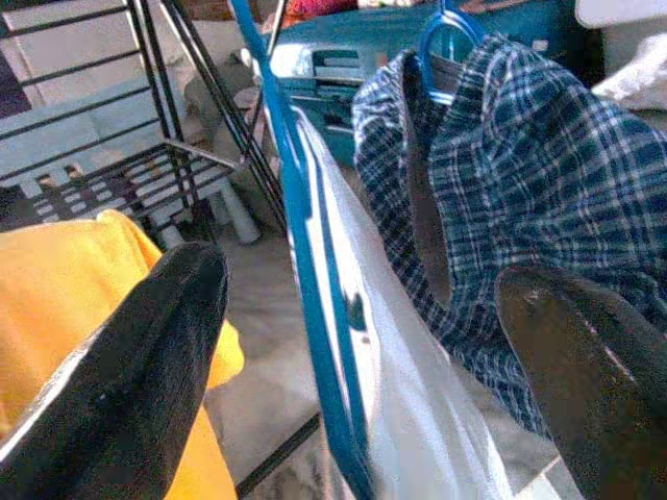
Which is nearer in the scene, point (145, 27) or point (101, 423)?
point (101, 423)

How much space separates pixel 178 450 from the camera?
0.076 meters

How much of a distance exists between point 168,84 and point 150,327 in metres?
1.013

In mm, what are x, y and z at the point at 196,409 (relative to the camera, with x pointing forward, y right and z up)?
(84, -28, -32)

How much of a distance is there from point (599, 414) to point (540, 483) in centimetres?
83.7

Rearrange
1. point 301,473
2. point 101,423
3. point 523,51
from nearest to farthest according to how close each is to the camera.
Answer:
point 101,423 → point 523,51 → point 301,473

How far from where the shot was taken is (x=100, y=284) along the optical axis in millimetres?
288

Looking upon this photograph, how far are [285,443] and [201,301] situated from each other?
87.8cm

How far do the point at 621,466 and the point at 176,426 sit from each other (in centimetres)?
7.3

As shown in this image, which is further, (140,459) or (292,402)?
(292,402)

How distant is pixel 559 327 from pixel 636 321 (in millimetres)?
12

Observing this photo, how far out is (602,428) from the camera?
0.225 ft

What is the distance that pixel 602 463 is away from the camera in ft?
0.228

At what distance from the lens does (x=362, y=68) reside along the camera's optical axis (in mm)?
732

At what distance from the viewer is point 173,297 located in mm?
71

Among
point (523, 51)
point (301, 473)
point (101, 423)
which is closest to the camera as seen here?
point (101, 423)

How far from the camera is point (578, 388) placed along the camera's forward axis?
0.074m

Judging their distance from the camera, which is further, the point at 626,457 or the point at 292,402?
the point at 292,402

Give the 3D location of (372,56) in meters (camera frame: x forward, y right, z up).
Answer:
(0.709, 0.060, 0.324)

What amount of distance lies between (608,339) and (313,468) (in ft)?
2.823

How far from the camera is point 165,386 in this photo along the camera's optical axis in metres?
0.066

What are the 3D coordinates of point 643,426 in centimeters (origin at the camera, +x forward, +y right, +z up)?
(6.0, 4.4, -2.5)

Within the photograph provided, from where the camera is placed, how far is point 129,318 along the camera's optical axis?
0.067 metres
